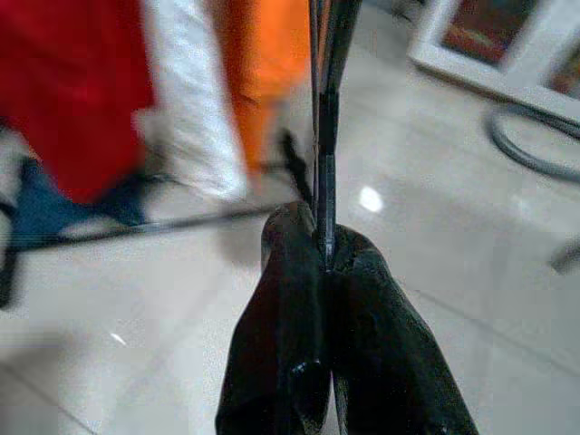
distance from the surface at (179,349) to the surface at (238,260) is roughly 0.212 meters
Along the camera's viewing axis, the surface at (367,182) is 0.959 meters out.
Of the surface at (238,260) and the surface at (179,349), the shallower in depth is the surface at (179,349).
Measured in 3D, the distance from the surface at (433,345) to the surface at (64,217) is 0.905 meters.
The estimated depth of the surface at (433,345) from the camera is 0.062 meters.
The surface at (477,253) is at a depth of 0.869 meters.
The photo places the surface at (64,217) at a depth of 0.804 meters.
